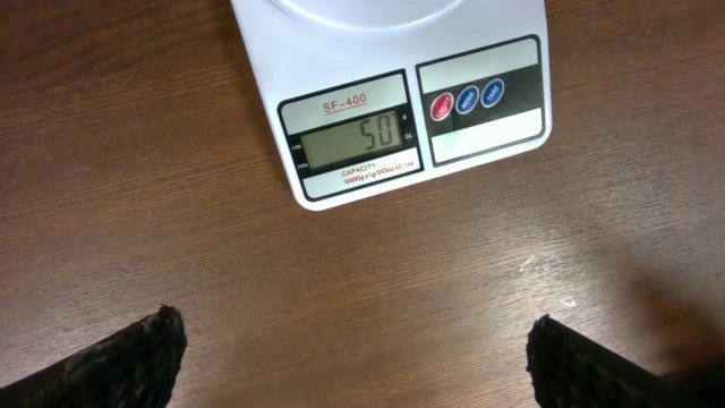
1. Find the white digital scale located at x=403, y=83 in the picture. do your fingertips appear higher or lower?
lower
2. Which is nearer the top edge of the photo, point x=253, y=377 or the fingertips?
the fingertips
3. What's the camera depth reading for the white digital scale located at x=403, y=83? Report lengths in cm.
19.0 cm
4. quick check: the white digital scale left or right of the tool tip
right
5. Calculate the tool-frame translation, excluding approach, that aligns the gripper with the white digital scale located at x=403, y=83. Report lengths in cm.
right 2.1 cm / up 4.5 cm
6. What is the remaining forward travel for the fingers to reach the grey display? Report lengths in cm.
12.2 cm
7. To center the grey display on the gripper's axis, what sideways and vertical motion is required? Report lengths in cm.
right 0.3 cm / up 1.9 cm
